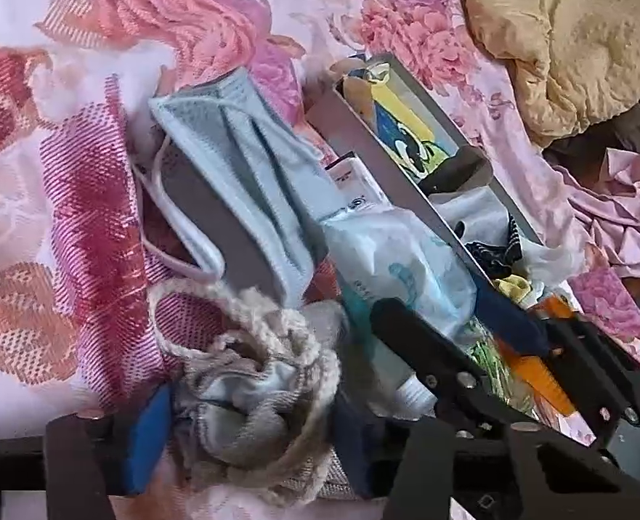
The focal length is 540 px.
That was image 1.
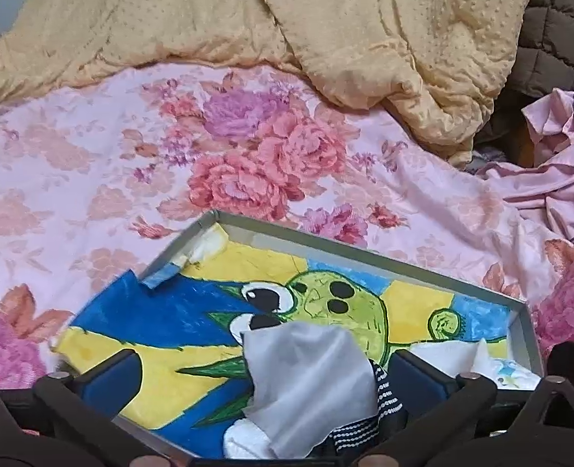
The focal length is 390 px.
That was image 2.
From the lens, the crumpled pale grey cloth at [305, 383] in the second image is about 22.4 cm away.
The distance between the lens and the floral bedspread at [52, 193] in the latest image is 40.3 cm.
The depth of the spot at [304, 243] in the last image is 40.0 cm.
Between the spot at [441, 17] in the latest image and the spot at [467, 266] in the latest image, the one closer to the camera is the spot at [467, 266] in the latest image.
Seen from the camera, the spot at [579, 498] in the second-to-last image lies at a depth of 7.0 cm.
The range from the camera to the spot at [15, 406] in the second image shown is 7.3 cm.
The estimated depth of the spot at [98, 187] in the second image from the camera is 43.2 cm.
